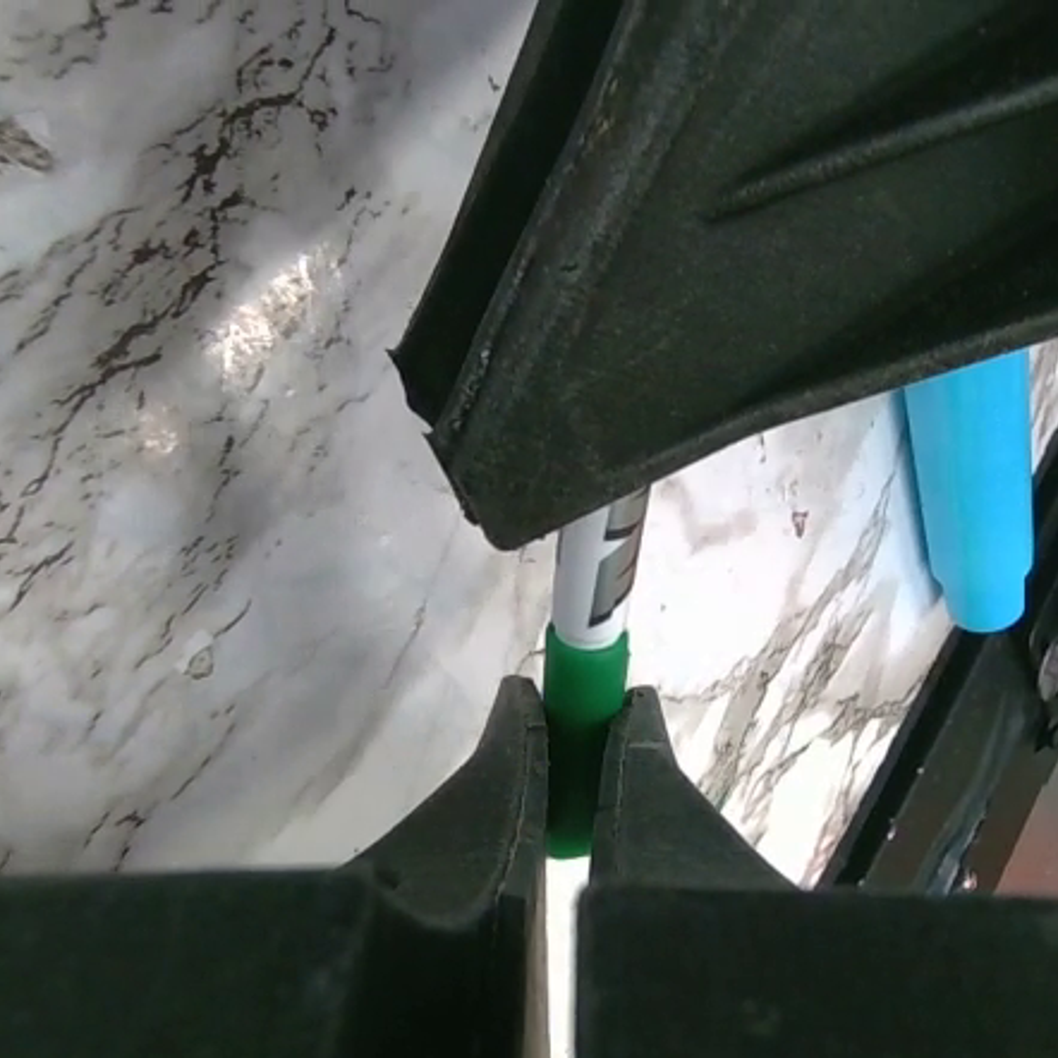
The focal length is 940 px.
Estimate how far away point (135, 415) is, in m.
0.125
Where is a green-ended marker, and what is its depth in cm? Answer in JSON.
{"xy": [599, 544], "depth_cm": 11.1}
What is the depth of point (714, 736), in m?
0.240
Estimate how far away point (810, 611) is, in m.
0.261
